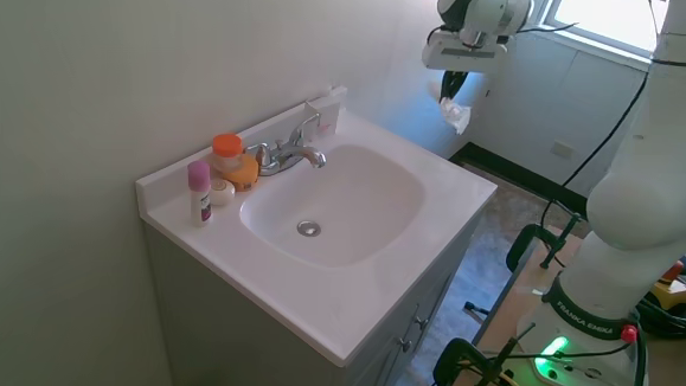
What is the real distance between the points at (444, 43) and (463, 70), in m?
0.10
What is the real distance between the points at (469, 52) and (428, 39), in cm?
10.9
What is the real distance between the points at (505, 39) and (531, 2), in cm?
15.5
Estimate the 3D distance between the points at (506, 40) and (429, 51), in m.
0.18
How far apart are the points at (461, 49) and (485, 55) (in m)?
0.07
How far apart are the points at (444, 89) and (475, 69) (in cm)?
8.2
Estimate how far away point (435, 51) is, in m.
1.04
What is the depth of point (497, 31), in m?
0.92
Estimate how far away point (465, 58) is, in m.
1.07
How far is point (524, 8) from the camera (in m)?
0.88
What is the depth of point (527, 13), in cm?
88.5
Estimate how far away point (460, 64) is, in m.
1.08
